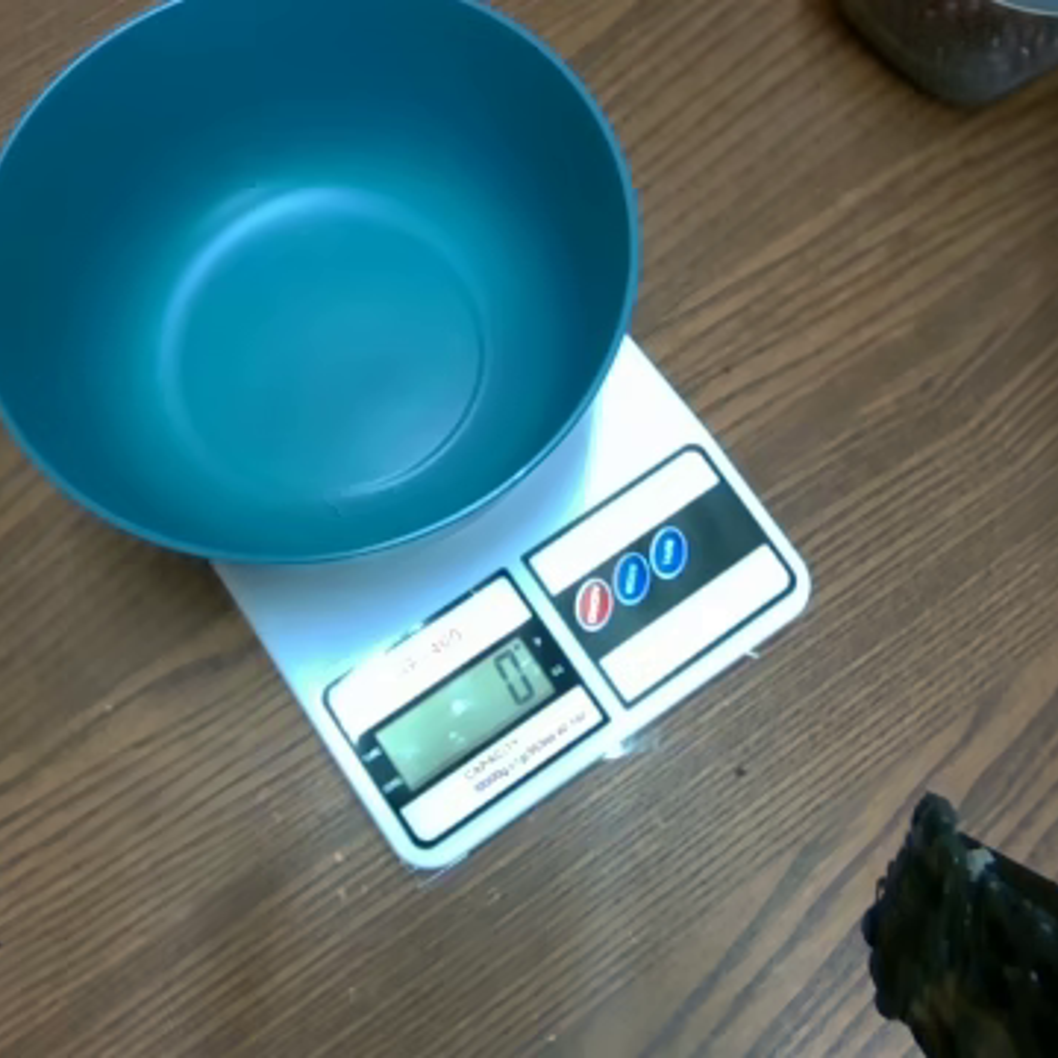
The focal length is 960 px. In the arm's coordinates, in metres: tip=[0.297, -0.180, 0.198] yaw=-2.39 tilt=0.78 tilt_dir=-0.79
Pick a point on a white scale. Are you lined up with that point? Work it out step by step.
White scale: at (565, 662)
Spot straight below the gripper: (463, 855)
Gap right in the image: about 0.031 m
Gap up in the image: about 0.056 m
Image right, in the arm's axes = (cos(yaw), sin(yaw)) = (cos(-2.39), sin(-2.39)) = (-0.731, -0.683)
Image up, in the arm's axes = (-sin(yaw), cos(yaw)) = (0.683, -0.731)
Move = gap right * image right + gap up * image up = 0.031 * (-0.731, -0.683) + 0.056 * (0.683, -0.731) = (0.016, -0.062) m
New position = tip + move = (0.297, -0.180) + (0.016, -0.062) = (0.313, -0.242) m
Length of the move = sqrt(0.016^2 + (-0.062)^2) = 0.064 m
Lined up (within 0.02 m)? 0.064 >= 0.02, so no
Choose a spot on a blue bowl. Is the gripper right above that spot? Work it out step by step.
Blue bowl: at (304, 280)
Spot straight below the gripper: (463, 855)
Gap right in the image: about -0.050 m
Gap up in the image: about 0.174 m
Image right, in the arm's axes = (cos(yaw), sin(yaw)) = (cos(-2.39), sin(-2.39)) = (-0.731, -0.683)
Image up, in the arm's axes = (-sin(yaw), cos(yaw)) = (0.683, -0.731)
Move = gap right * image right + gap up * image up = -0.050 * (-0.731, -0.683) + 0.174 * (0.683, -0.731) = (0.155, -0.093) m
New position = tip + move = (0.297, -0.180) + (0.155, -0.093) = (0.452, -0.273) m
Length of the move = sqrt(0.155^2 + (-0.093)^2) = 0.181 m
Lined up (within 0.02 m)? 0.181 >= 0.02, so no
